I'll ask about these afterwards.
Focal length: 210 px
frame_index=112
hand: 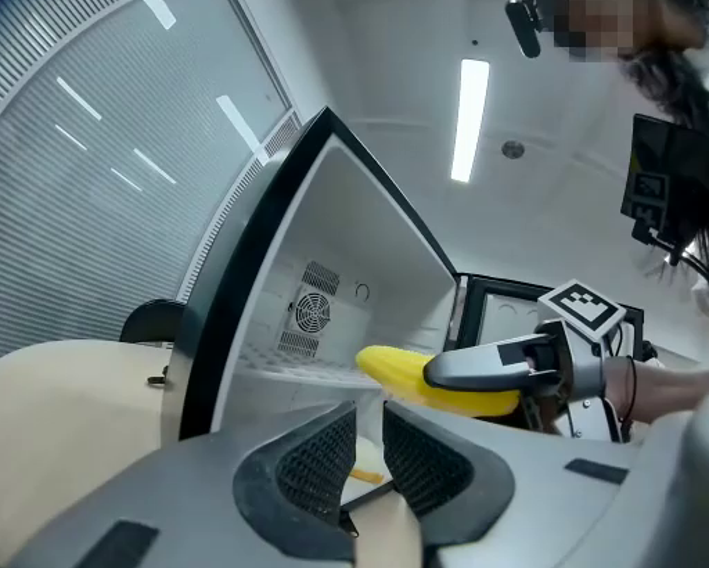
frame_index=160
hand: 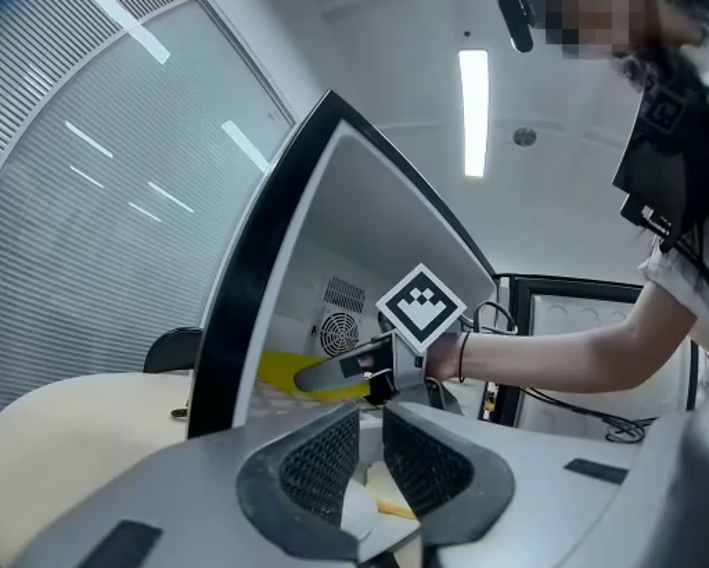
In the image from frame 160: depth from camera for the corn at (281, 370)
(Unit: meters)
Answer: 0.228
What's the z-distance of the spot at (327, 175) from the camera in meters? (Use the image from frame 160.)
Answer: 0.188
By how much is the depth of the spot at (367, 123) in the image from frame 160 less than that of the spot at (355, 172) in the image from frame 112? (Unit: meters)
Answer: 0.060
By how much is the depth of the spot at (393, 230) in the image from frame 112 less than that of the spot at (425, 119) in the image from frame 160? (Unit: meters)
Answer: 1.541
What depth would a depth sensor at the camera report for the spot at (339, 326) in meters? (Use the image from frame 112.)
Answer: 0.461
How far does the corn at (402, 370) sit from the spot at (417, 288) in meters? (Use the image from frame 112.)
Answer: 0.314
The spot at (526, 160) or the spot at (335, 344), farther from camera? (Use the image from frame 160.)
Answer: spot at (526, 160)
